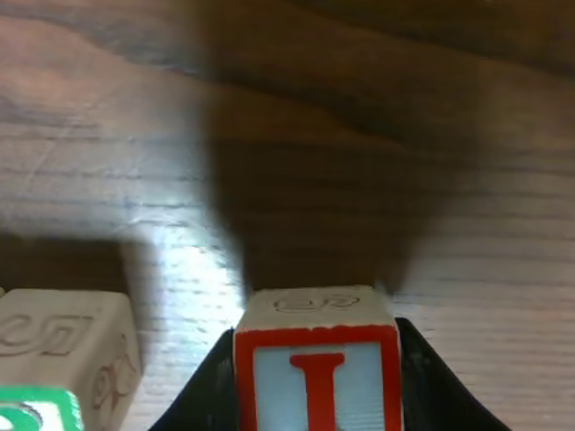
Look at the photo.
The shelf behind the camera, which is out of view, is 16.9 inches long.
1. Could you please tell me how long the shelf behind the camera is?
16.9 inches
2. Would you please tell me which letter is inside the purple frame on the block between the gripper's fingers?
The frame on that block is actually red, not purple, and the letter inside looks like a T or an I.
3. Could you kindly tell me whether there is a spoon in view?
No, there isn't.
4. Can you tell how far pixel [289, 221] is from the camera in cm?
9.7
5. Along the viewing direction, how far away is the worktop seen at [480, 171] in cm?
9.2
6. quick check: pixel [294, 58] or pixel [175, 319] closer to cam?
pixel [294, 58]
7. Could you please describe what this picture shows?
A pale block with a red-framed letter sits between dark gripper fingers over a brown wooden surface, with part of another block with a green frame at the lower left.
